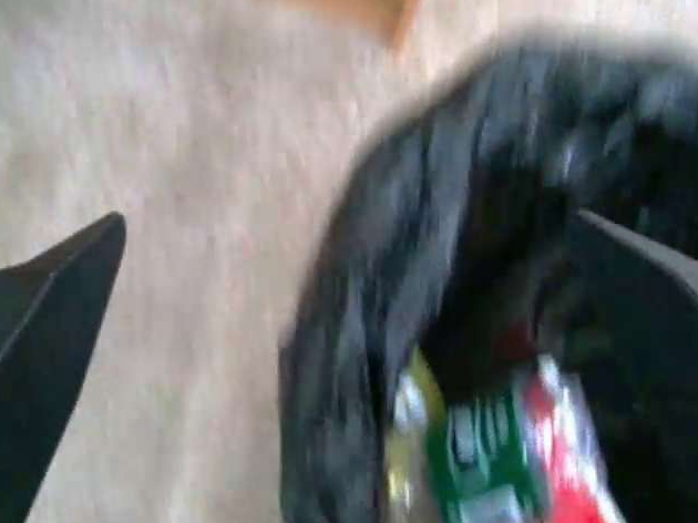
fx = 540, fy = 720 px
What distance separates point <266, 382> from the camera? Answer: The distance from the camera to point <266, 382> is 0.412 metres.
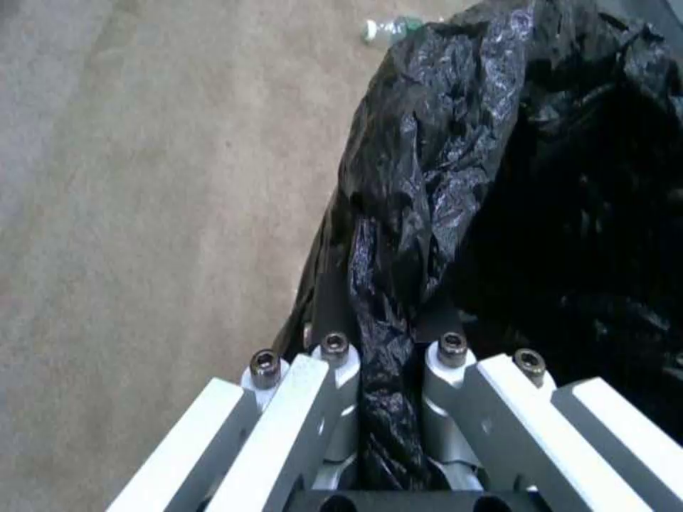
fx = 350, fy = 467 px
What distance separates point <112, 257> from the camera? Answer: The distance from the camera to point <112, 257> is 0.441 metres.
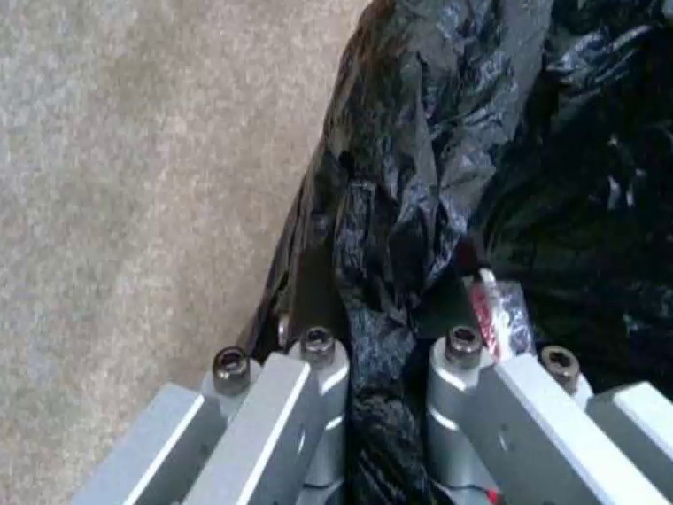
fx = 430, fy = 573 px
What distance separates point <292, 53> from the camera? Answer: The distance from the camera to point <292, 53> is 0.445 metres.
